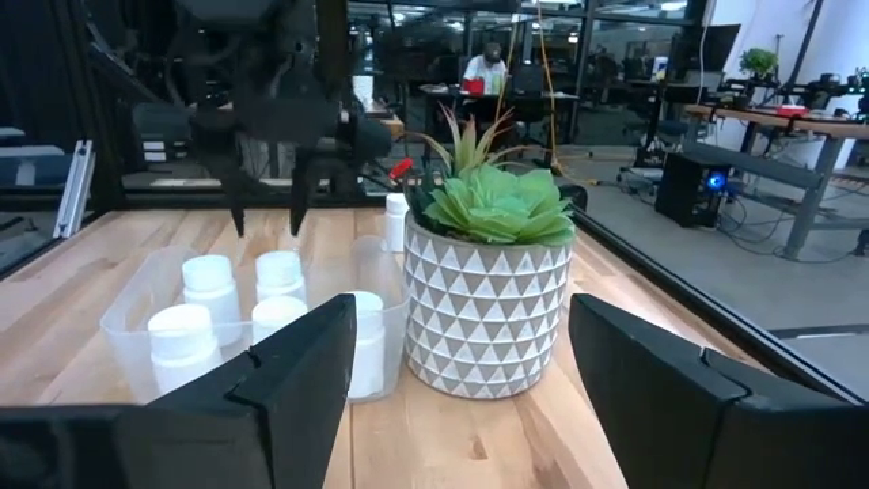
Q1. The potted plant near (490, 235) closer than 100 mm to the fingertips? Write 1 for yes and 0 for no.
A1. 0

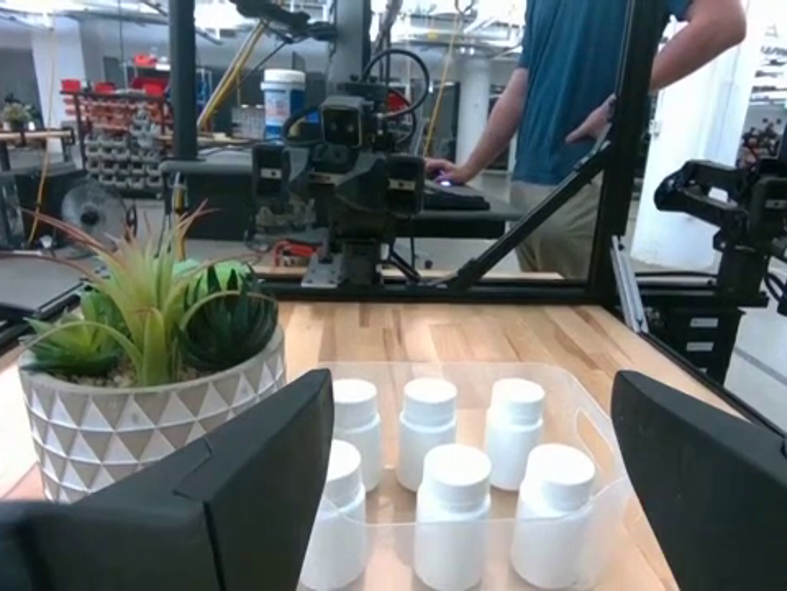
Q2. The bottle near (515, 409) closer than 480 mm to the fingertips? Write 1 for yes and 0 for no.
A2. 1

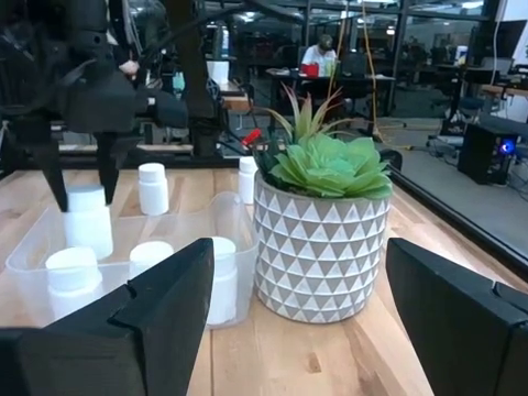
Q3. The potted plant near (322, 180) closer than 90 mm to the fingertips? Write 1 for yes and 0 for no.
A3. 0

